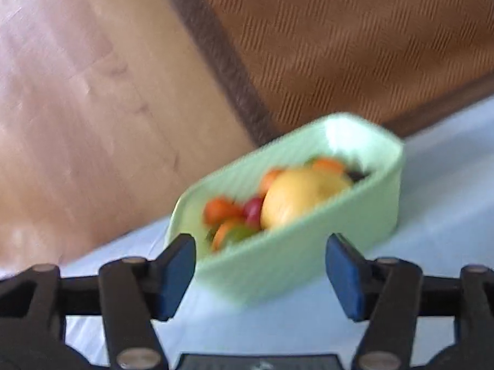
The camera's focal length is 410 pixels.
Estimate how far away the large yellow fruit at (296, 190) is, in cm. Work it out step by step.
Real span ≈ 4.9 cm
Edges: (261, 213), (328, 171)
Span in pixels = √((328 - 261)² + (213 - 171)²) = 79 px
Depth = focal length × real span / span in pixels = 410 × 4.9 / 79 = 25.4 cm
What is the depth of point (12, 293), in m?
0.073
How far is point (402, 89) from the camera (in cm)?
45.5
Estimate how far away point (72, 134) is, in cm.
49.9
